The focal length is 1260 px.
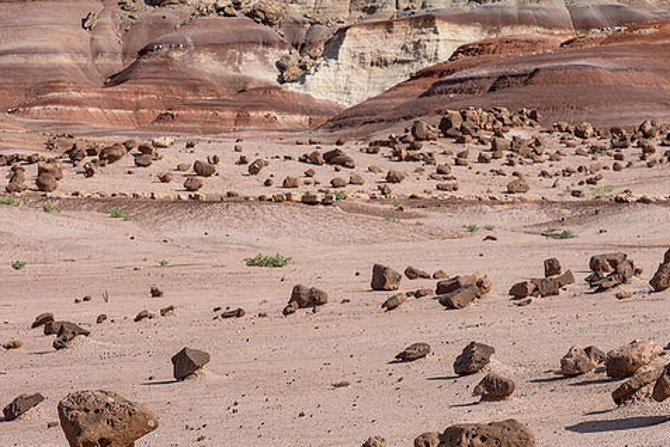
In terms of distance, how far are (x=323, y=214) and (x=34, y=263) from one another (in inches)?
199

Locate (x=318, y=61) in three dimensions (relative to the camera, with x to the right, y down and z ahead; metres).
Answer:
(-0.83, -8.04, 63.84)

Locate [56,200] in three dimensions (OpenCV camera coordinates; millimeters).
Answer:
(-4544, -367, 20798)

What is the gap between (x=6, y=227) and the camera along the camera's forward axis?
1847cm

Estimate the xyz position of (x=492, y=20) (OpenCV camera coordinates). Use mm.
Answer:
(7980, -10219, 64834)

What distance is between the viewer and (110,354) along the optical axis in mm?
10780

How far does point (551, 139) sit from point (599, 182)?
536 cm

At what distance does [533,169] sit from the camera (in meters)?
25.8

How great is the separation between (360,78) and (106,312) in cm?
5137

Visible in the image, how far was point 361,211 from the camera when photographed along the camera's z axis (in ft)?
68.5

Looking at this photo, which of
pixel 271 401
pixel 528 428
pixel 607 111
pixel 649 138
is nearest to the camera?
pixel 528 428

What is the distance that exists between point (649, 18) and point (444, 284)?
54.2 metres

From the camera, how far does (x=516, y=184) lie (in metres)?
23.2

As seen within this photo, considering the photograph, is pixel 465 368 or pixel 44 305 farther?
pixel 44 305

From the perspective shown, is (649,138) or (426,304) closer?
(426,304)

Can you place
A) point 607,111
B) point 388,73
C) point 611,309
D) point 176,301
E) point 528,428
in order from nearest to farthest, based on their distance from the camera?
point 528,428 < point 611,309 < point 176,301 < point 607,111 < point 388,73

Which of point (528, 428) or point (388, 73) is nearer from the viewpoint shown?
point (528, 428)

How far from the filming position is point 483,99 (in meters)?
40.5

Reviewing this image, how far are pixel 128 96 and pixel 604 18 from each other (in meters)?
24.1

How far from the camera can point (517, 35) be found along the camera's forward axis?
6034 cm

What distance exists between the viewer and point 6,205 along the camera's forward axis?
19.3 metres

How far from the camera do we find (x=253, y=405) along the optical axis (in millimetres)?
8482

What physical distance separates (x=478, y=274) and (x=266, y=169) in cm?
1110
